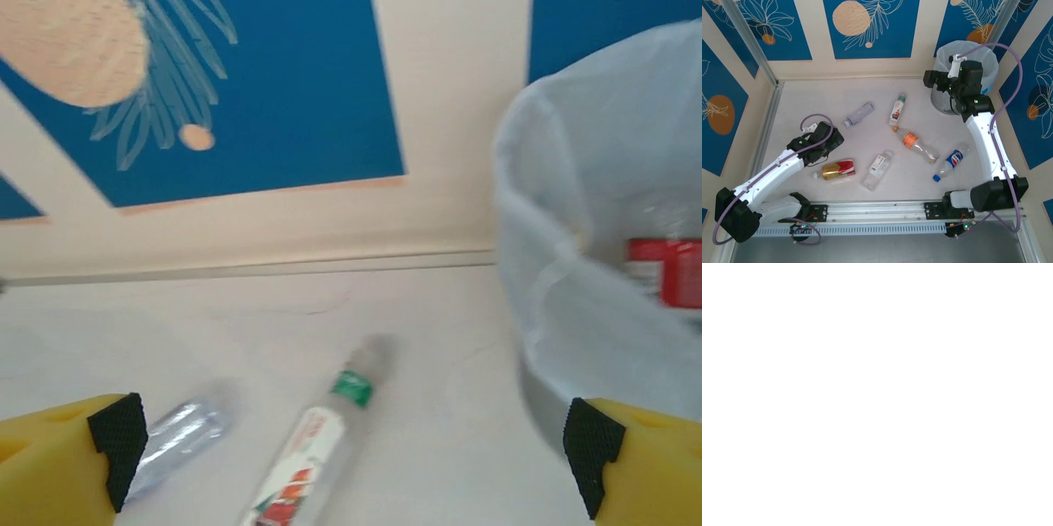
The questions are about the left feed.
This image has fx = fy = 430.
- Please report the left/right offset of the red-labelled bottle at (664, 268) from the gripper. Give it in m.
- Probably 0.241 m right.
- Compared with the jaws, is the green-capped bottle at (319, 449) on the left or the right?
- Looks like left.
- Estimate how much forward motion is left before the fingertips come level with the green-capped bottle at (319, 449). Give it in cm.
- It's 19.8 cm.
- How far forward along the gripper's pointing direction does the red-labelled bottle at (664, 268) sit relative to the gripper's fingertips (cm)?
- Roughly 22.7 cm ahead of the tips.
